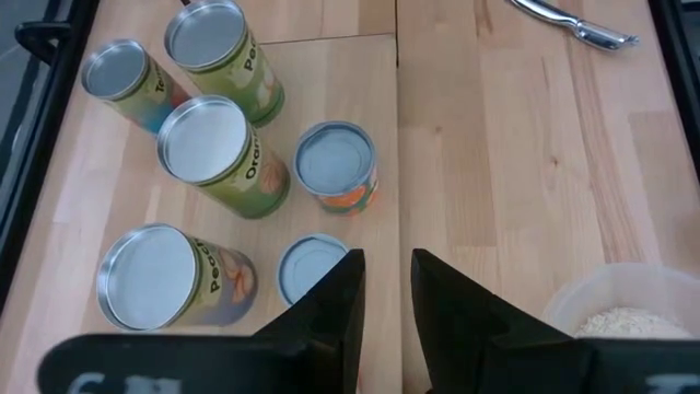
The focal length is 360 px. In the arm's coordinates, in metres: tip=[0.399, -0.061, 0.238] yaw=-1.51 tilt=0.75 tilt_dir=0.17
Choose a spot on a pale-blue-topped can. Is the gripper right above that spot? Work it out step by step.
Pale-blue-topped can: pixel (312, 268)
Spot straight below the gripper: (392, 316)
Gap right in the picture ≈ -0.062 m
Gap up in the picture ≈ 0.036 m
Picture right, in the arm's axes = (cos(yaw), sin(yaw)) = (cos(-1.51), sin(-1.51)) = (0.061, -0.998)
Picture up, in the arm's axes = (-sin(yaw), cos(yaw)) = (0.998, 0.061)
Move = gap right × picture right + gap up × picture up = -0.062 × (0.061, -0.998) + 0.036 × (0.998, 0.061) = (0.032, 0.064) m
New position = tip + move = (0.399, -0.061) + (0.032, 0.064) = (0.431, 0.003) m
Length of the move = √(0.032² + 0.064²) = 0.072 m
Lined up (within 0.02 m)? 0.072 ≥ 0.02, so no
